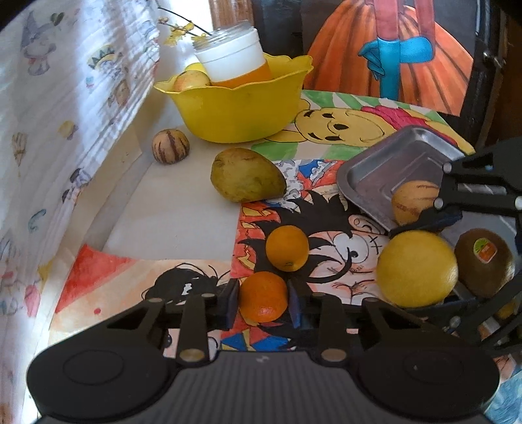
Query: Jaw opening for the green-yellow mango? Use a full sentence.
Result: The physical width of the green-yellow mango comes out to 65 mm.
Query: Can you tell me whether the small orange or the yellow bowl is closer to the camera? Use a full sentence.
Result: For the small orange versus the yellow bowl, closer to the camera is the small orange.
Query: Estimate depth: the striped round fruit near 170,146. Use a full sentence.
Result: The range from the camera to the striped round fruit near 170,146 is 285 mm.
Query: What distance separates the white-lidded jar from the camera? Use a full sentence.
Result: The white-lidded jar has a depth from the camera of 227 mm.
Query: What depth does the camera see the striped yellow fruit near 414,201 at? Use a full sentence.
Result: In this image, the depth of the striped yellow fruit near 414,201 is roughly 165 mm.
